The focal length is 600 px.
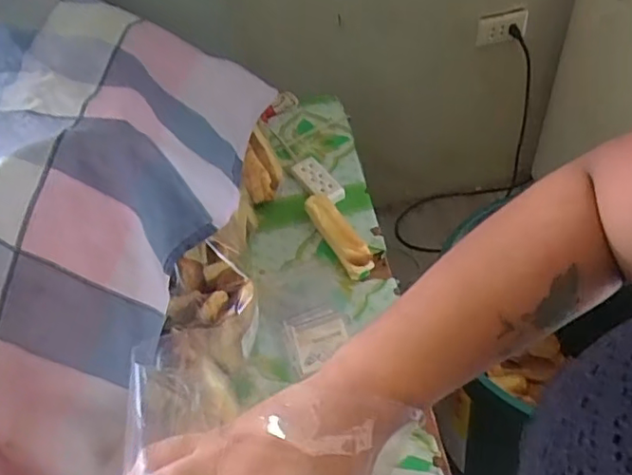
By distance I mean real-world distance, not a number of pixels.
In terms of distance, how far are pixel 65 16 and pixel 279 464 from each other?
0.552 m

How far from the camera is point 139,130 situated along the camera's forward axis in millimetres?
571

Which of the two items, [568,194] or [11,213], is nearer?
[568,194]

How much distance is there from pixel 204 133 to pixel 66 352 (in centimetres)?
30.9

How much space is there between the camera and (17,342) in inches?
18.37

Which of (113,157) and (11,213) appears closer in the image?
(11,213)

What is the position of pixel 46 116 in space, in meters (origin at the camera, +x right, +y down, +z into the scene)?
(-0.252, -0.113, 0.561)

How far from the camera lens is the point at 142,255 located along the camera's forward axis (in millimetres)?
578

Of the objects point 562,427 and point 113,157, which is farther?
point 113,157

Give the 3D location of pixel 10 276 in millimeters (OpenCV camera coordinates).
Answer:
(-242, 31, 478)

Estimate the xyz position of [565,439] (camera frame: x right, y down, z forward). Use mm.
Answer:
(96, 77, 231)

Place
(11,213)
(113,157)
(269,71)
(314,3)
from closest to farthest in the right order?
(11,213) < (113,157) < (314,3) < (269,71)

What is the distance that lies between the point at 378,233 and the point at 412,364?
1.945 ft

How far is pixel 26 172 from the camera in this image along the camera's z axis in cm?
50.2

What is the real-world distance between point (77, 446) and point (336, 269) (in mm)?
454

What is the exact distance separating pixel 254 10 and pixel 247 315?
71.8 cm

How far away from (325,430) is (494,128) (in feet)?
4.764

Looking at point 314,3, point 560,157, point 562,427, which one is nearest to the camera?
point 562,427

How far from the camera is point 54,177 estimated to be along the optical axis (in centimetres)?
51.0

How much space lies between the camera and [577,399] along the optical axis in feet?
0.775

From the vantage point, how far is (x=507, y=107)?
61.09 inches

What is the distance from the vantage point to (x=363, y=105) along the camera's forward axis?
4.951 feet

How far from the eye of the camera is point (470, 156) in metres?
1.648
